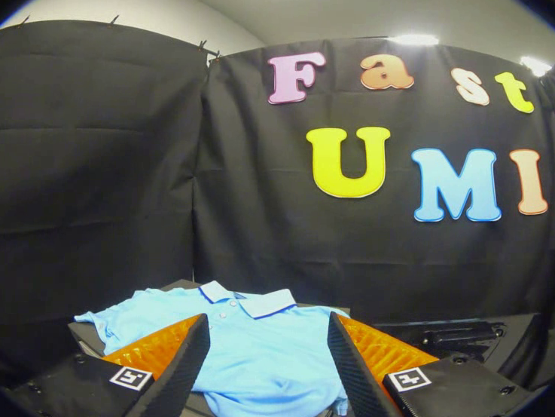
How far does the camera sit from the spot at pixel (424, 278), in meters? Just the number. 0.740
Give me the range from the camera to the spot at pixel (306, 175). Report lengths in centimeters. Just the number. 93.6
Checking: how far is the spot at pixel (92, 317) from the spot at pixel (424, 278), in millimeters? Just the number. 951
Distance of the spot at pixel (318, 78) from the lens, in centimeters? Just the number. 94.2
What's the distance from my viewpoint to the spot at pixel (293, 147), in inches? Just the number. 37.6
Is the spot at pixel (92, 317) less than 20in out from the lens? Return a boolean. true
